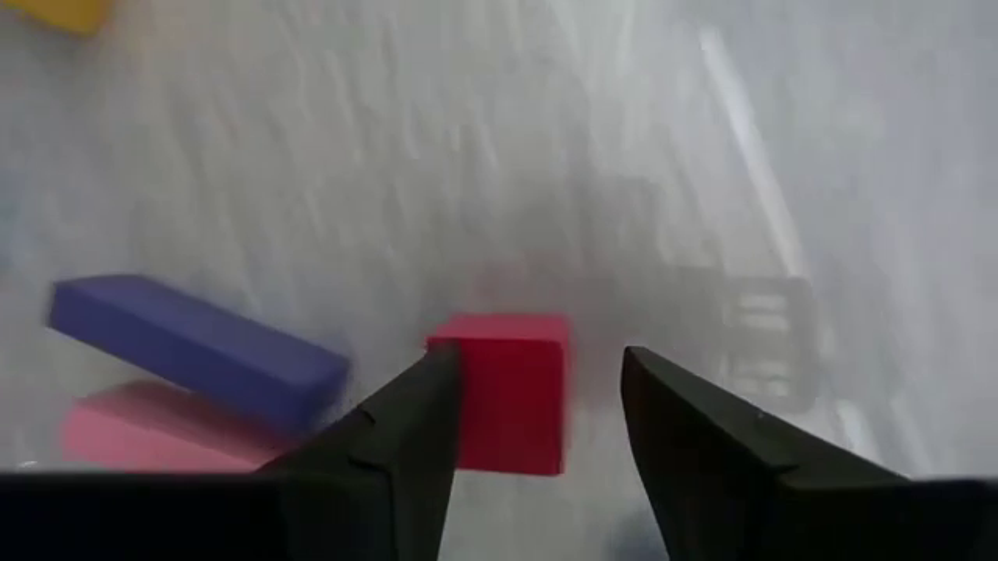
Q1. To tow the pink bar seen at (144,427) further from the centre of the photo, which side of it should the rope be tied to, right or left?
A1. left

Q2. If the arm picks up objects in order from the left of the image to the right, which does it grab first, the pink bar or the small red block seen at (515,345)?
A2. the pink bar

